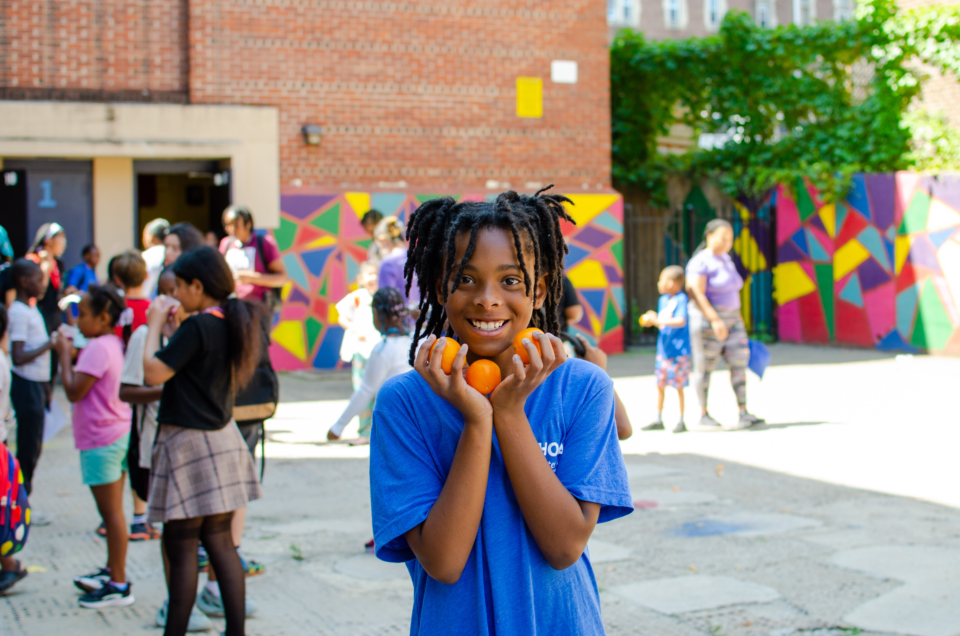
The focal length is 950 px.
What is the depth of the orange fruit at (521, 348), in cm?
182.1
